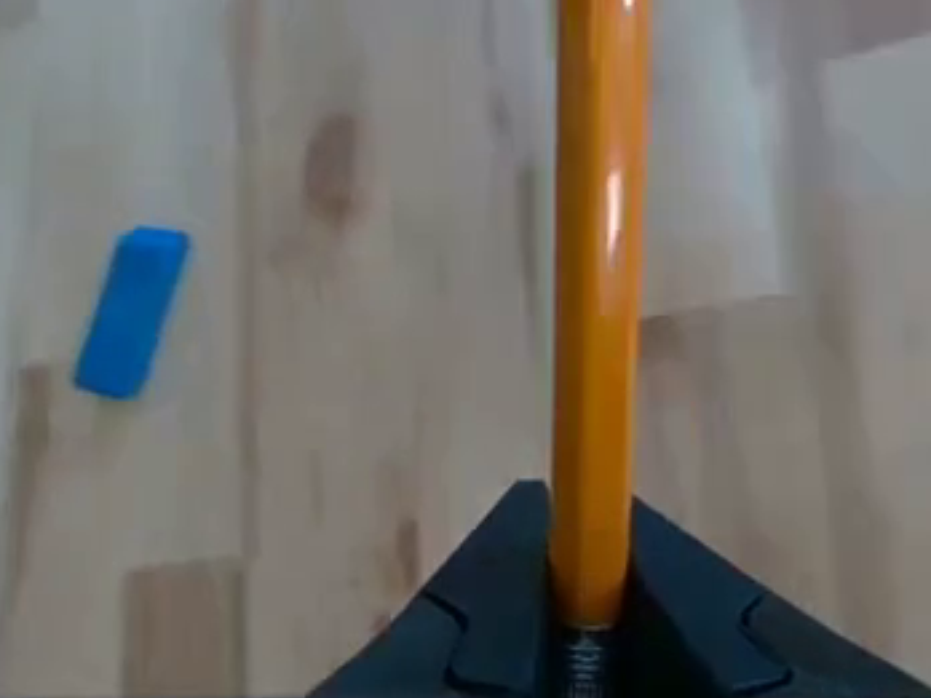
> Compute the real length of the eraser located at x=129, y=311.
Roughly 49 millimetres at its longest.
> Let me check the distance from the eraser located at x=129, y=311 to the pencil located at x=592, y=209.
I'd say 199 millimetres.
